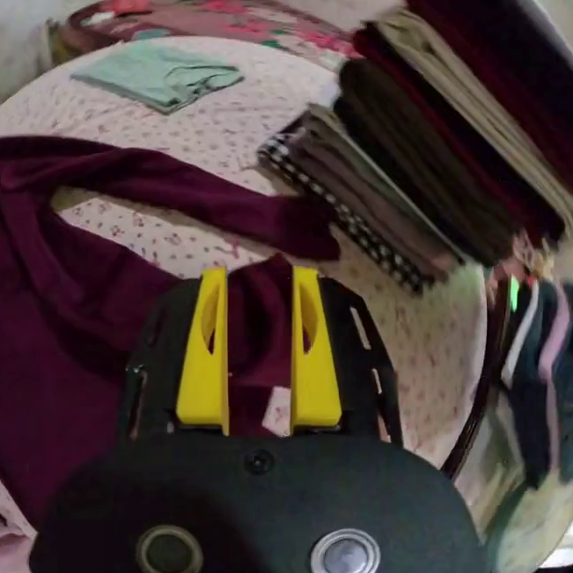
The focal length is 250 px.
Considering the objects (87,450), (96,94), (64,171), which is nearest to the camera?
(87,450)

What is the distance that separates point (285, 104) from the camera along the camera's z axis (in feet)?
1.527

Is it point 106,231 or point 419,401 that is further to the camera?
point 419,401

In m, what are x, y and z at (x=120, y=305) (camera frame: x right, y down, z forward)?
(-0.174, 0.023, 0.222)

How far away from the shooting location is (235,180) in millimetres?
346

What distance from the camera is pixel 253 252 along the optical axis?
0.316 m

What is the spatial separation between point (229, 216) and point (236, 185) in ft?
0.180

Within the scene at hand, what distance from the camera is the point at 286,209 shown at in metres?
0.340

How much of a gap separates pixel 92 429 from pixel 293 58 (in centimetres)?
101.9

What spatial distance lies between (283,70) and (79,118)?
0.550 metres

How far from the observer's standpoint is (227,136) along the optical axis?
1.228ft

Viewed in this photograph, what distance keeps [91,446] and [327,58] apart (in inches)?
53.58

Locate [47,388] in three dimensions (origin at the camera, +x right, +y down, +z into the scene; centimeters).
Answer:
(-25.2, 11.8, 17.3)

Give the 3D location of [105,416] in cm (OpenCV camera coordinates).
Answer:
(-18.1, 13.9, 19.0)

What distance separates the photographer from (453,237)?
29.8 cm

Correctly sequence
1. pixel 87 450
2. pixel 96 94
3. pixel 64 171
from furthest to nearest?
pixel 96 94, pixel 64 171, pixel 87 450

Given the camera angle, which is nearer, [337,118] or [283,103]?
[337,118]

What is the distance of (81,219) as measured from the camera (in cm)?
24.5

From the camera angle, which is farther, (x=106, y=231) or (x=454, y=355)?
(x=454, y=355)

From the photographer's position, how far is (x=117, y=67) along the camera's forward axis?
34.7cm

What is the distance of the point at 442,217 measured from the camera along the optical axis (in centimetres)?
27.8

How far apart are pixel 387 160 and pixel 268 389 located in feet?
0.992

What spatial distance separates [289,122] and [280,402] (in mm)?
497
